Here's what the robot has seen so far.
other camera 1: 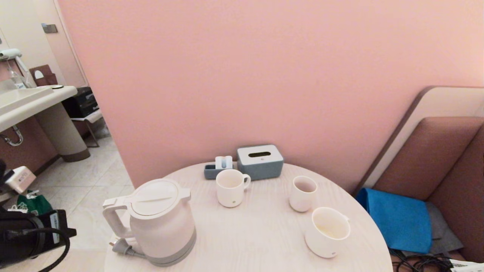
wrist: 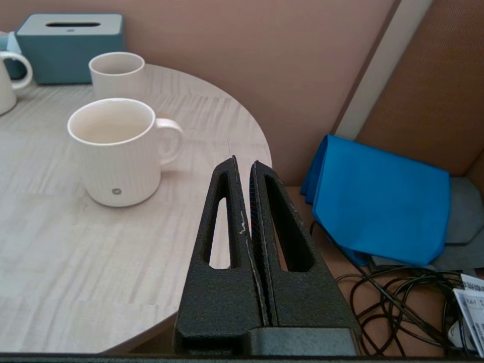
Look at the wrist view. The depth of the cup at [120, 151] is 12.6 in.
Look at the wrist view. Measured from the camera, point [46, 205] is 14.7 in away.
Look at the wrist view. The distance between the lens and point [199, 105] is 22.6 in.
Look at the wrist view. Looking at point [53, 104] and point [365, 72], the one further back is point [365, 72].
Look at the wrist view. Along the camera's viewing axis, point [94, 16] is 23.8 in out.
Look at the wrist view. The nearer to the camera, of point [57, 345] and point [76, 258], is point [57, 345].
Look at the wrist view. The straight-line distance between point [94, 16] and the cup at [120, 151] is 17.1 in.
